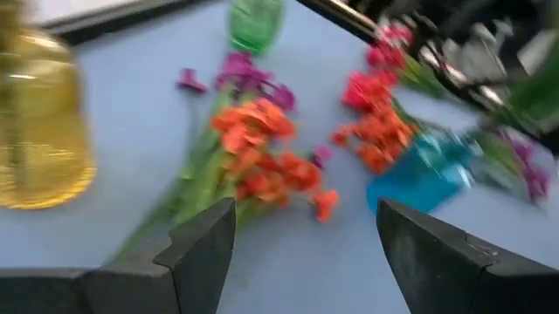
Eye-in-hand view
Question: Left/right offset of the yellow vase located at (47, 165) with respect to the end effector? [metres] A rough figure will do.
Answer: Compared with the fingertips, the yellow vase located at (47, 165) sits off to the side by 0.16 m to the left.

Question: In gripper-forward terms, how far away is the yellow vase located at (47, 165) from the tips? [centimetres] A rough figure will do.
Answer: The forward offset of the yellow vase located at (47, 165) from the gripper's fingertips along the tool axis is 6 cm.

